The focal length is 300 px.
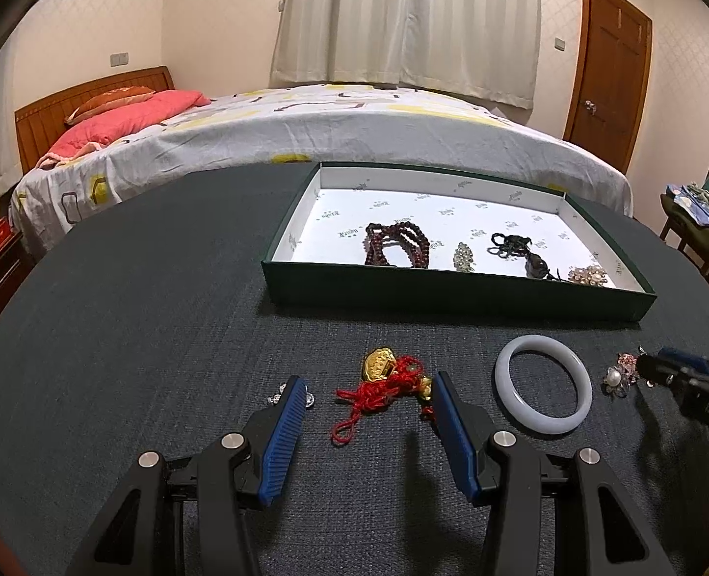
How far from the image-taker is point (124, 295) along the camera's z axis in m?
0.212

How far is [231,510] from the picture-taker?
0.048 m

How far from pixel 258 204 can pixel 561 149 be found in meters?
0.613

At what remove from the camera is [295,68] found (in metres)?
1.474

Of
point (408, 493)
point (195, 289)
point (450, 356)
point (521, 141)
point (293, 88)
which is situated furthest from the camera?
point (293, 88)

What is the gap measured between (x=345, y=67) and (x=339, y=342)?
6.121ft

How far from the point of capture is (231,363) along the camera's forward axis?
0.539 ft

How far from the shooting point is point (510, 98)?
1.483m

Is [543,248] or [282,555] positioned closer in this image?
[282,555]

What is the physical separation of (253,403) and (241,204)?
0.897ft

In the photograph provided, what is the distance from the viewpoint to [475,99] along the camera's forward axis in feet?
5.070

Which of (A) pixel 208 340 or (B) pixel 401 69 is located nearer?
(A) pixel 208 340

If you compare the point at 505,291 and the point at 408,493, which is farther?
the point at 505,291

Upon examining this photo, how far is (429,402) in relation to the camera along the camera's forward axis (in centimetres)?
14.6

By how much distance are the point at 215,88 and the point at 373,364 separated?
2240 millimetres

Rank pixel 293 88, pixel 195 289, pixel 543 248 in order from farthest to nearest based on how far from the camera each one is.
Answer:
pixel 293 88 > pixel 543 248 > pixel 195 289

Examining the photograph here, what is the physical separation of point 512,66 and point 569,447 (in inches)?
83.79

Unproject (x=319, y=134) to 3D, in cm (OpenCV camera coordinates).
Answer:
(-6.9, -29.6, 52.6)

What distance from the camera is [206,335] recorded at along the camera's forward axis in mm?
180

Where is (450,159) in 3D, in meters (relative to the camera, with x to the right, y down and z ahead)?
(0.183, -0.252, 0.526)

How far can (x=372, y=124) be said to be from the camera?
1.689 ft

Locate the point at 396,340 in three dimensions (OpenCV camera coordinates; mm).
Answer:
(26, 32, 179)

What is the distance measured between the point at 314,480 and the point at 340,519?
22 mm
